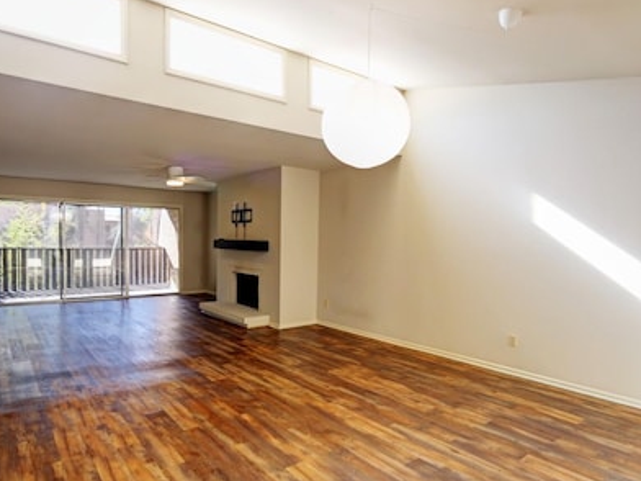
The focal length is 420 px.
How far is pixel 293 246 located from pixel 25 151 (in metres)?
3.66

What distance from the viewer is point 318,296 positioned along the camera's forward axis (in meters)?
6.44

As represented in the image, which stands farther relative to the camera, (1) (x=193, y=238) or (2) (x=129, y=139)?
(1) (x=193, y=238)

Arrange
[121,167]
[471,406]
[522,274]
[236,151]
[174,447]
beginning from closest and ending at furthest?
[174,447], [471,406], [522,274], [236,151], [121,167]

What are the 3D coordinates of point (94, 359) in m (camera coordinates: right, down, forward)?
(-2.42, 1.27, 4.31)

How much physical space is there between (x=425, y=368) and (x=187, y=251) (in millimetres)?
6694

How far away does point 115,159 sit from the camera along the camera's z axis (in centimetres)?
569

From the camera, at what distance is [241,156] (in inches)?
211

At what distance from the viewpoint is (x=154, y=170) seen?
22.1 ft

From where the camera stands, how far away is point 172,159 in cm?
568

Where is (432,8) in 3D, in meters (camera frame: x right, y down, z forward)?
(0.71, -1.49, 2.80)

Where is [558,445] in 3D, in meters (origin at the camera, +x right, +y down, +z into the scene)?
(1.57, 1.37, 2.80)

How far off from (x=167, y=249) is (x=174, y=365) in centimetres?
591

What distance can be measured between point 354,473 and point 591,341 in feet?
8.67

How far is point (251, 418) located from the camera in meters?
3.02

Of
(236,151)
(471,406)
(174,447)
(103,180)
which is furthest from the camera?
(103,180)

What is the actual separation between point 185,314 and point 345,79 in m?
4.54

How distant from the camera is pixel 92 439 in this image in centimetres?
260

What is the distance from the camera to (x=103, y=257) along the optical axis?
8.72 m

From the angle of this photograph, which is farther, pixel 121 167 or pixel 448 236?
pixel 121 167

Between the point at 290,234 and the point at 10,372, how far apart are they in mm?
3647

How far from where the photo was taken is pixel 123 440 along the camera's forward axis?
260 cm

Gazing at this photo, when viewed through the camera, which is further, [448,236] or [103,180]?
[103,180]
